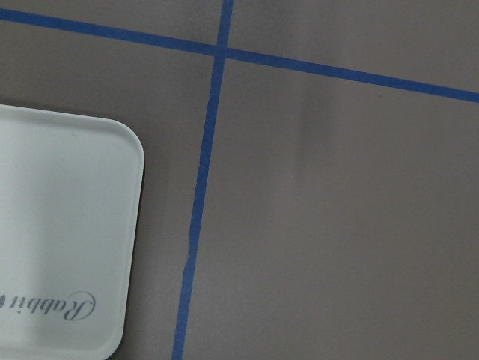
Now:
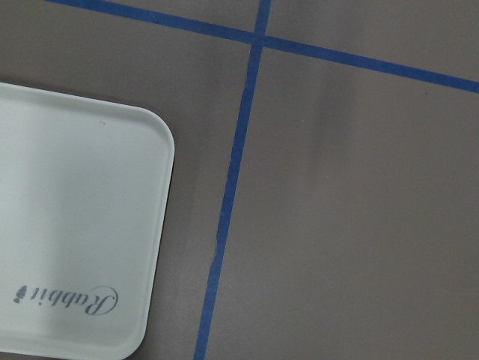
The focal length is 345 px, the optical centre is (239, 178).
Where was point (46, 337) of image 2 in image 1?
[26, 344]
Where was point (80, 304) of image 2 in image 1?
[58, 310]
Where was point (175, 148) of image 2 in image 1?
[145, 156]
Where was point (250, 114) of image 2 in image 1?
[215, 121]
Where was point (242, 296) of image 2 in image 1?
[215, 295]
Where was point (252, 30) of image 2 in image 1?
[214, 43]
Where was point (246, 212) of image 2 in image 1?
[216, 214]
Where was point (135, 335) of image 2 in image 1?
[114, 338]
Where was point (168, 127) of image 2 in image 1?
[137, 136]
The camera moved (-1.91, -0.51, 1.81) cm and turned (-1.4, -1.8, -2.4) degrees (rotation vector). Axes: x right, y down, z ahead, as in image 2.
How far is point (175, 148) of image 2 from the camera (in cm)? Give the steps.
In image 1: (145, 156)
Lens distortion: small
Corrected for the turn = (145, 156) rotated by (1.4, 1.8, 2.4) degrees = (158, 144)
Shift in x = 158 - 175 = -17 px
Pixels from centre = 158 - 239 = -81 px
Depth = (focal length * move right - pixels from centre * move ahead) / shift = (345 * (-1.91) - (-81) * 1.81) / (-17) = (-658.95 - (-146.61)) / (-17) = -512.34 / (-17) = 30.1 cm
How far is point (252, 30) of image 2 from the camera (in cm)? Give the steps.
In image 1: (214, 43)
Lens distortion: small
Corrected for the turn = (214, 43) rotated by (1.4, 1.8, 2.4) degrees = (231, 33)
Shift in x = 231 - 252 = -21 px
Pixels from centre = 231 - 239 = -8 px
Depth = (focal length * move right - pixels from centre * move ahead) / shift = (345 * (-1.91) - (-8) * 1.81) / (-21) = (-658.95 - (-14.48)) / (-21) = -644.47 / (-21) = 30.7 cm
